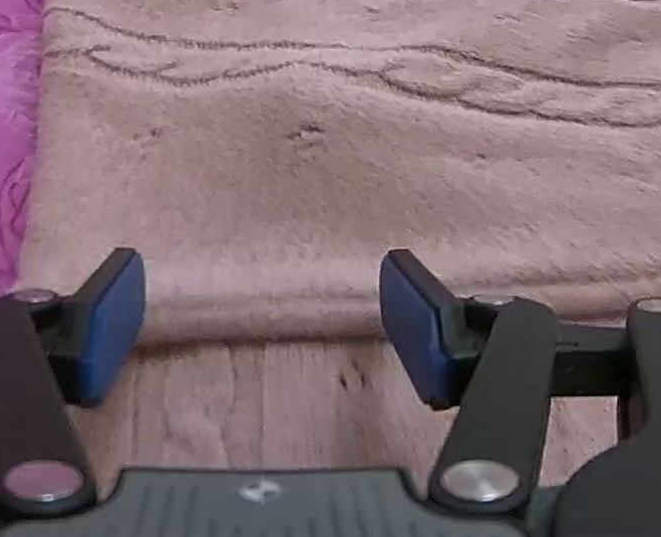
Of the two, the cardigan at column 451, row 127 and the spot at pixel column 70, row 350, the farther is the cardigan at column 451, row 127.
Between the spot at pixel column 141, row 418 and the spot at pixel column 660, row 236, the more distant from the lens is the spot at pixel column 660, row 236.
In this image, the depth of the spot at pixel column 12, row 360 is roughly 8.3cm.
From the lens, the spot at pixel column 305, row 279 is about 18.6cm away.
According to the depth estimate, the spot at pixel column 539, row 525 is 6.4cm from the camera.
